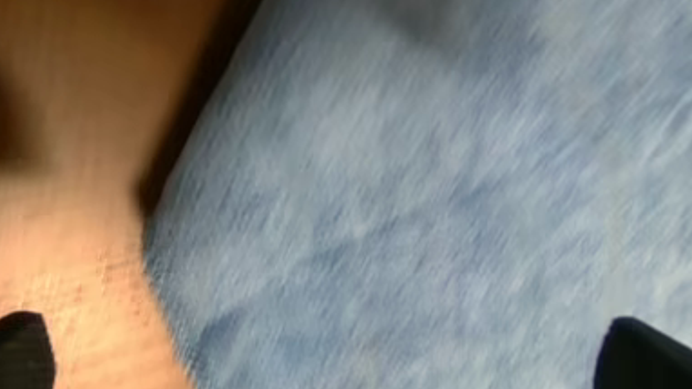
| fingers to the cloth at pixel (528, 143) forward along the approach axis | 83 mm |
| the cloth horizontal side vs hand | right |
